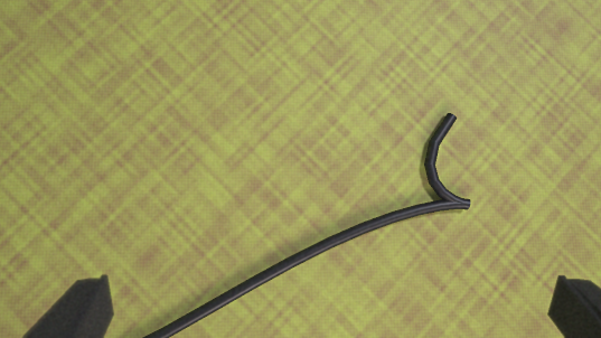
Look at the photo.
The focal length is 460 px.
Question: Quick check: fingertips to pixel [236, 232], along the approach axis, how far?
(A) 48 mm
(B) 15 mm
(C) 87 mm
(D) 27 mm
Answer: C

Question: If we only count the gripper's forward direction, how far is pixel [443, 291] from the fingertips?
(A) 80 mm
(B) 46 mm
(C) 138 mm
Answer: A

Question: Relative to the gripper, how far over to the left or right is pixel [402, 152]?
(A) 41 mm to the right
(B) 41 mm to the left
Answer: A

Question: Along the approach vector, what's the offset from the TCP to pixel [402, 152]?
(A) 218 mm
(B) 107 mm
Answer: B

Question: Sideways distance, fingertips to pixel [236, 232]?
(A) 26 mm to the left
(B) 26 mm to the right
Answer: A

